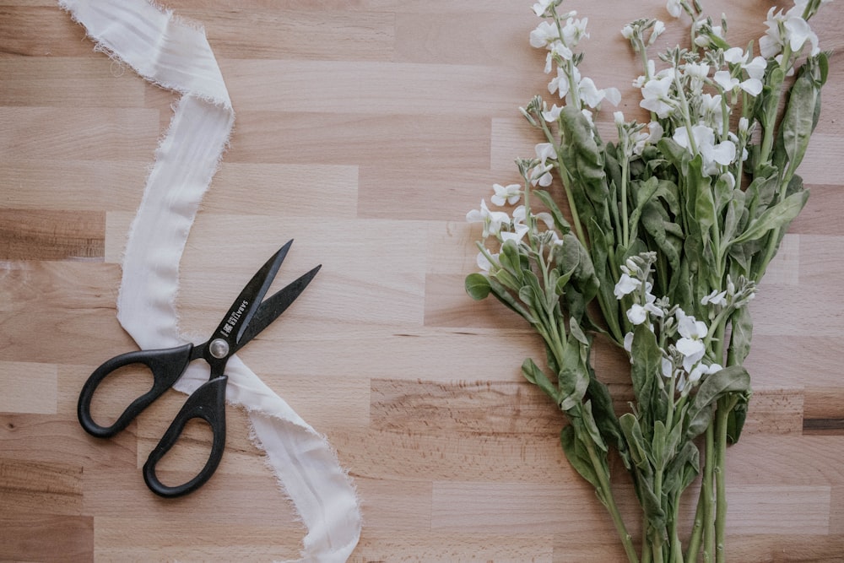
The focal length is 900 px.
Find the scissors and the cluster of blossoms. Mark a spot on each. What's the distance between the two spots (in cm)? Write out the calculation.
Scissors: pixel (208, 392), depth ≈ 59.1 cm
Cluster of blossoms: pixel (515, 219), depth ≈ 58.4 cm
Offset in the image plane ≈ 22.9 cm
Depth offset = 59.1 - 58.4 = 0.7 cm
Distance = sqrt(offset in the image plane^2 + depth offset^2) = sqrt(22.9^2 + 0.7^2) = 22.9 cm
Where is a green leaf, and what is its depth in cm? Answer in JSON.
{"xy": [801, 112], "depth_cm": 58.3}
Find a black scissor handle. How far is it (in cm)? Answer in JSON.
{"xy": [190, 410], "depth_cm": 59.3}
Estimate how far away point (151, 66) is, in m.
0.61
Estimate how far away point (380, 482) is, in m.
0.61
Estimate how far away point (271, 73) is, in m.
0.61
